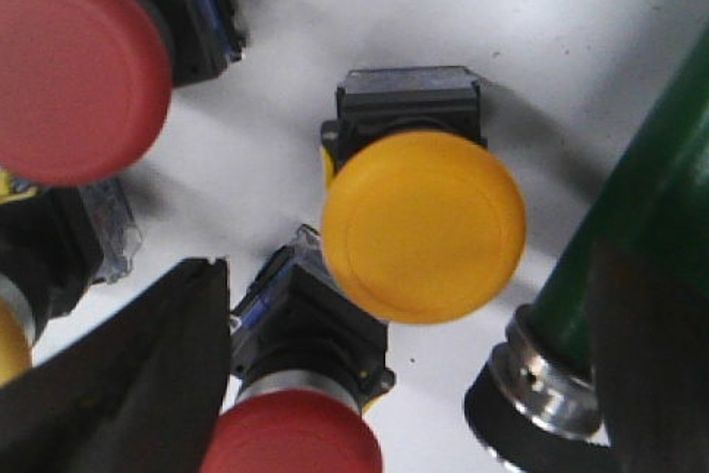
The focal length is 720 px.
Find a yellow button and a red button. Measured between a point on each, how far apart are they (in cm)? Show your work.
Yellow button: at (424, 221), depth ≈ 13.0 cm
Red button: at (56, 65), depth ≈ 12.0 cm
Difference across the image ≈ 6.7 cm
Depth difference = 13.0 − 12.0 = 1.0 cm
Straight-line distance = √(difference across the image² + depth difference²) = √(6.7² + 1.0²) = 6.8 cm
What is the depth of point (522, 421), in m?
0.151
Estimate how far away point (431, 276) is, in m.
0.134
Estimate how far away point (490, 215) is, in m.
0.130
